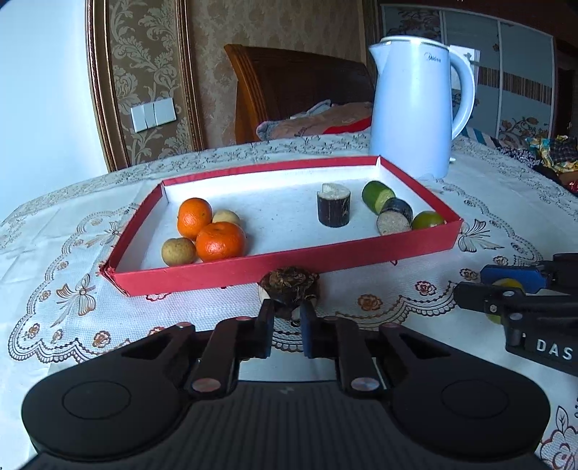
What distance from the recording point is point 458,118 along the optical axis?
393 mm

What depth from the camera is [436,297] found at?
0.189m

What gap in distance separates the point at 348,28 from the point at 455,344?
2666 millimetres

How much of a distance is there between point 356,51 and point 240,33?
161.5 centimetres

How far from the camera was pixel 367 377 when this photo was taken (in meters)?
0.062

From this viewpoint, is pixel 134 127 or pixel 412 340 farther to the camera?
pixel 134 127

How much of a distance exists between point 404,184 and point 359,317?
0.688ft

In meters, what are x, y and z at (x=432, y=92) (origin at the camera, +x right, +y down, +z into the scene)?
(0.226, -0.228, 0.328)

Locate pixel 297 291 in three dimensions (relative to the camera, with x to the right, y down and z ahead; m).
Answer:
(0.007, 0.033, 0.171)

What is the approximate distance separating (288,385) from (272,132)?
3.735 ft

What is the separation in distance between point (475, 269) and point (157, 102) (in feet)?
3.310

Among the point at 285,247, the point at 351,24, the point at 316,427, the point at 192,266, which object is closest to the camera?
the point at 316,427

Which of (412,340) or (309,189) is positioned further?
(309,189)

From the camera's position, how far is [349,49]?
6.412 feet

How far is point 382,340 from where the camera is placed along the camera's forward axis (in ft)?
0.284

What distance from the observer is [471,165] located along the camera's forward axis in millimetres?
455

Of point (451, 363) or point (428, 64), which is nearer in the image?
point (451, 363)

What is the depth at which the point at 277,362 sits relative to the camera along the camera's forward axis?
15.7 cm

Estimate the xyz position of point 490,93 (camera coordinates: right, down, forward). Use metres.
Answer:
(2.529, -1.812, 2.247)

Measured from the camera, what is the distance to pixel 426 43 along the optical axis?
0.286 meters

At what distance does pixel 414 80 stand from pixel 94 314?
0.495 metres

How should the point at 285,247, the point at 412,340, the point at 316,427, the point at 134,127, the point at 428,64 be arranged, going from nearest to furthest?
the point at 316,427 → the point at 412,340 → the point at 285,247 → the point at 428,64 → the point at 134,127

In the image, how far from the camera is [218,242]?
0.218 m
